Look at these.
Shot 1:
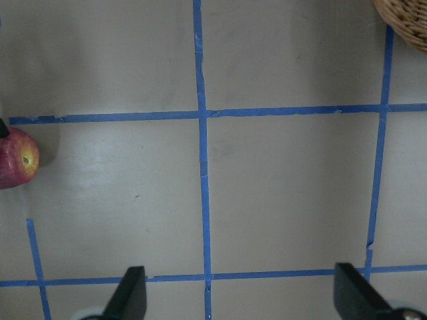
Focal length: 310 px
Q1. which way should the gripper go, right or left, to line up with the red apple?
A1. Left

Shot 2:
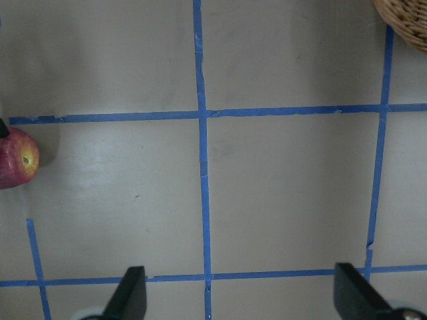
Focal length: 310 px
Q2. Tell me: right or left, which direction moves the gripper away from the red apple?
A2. Right

